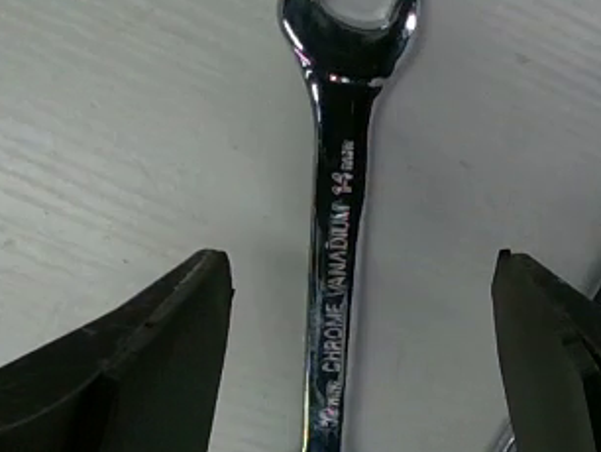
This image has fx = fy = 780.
- How far apart are the point at (x=167, y=71) and the point at (x=594, y=270) in real space, point to point in centimetres? Reply in plain English.
- About 10.4 centimetres, straight-line.
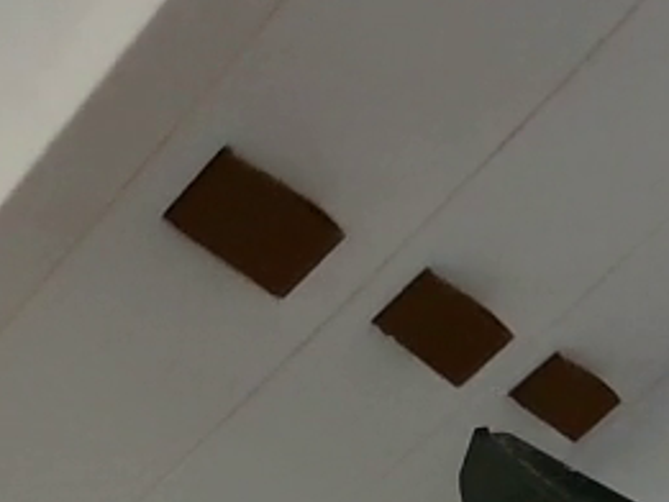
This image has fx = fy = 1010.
- How far apart are the point at (x=660, y=357) and the point at (x=293, y=418) in real space, point to point in centimetres? Reply in plain English.
- About 14.2 centimetres, straight-line.
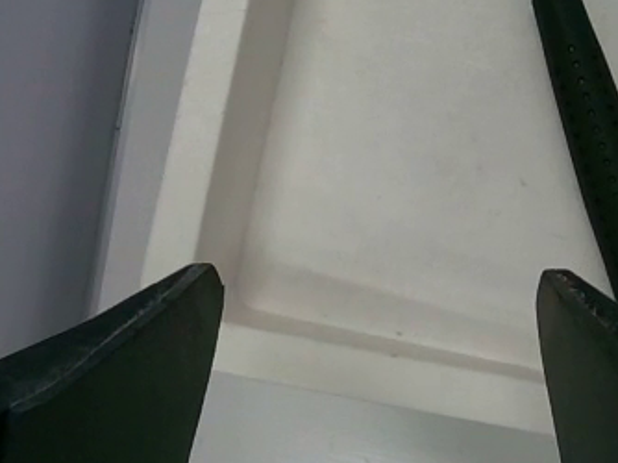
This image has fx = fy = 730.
- How far apart are the point at (x=97, y=134) and the point at (x=178, y=206) in real space, point to point in centimetres? Reply in plain English.
- About 35.3 centimetres, straight-line.
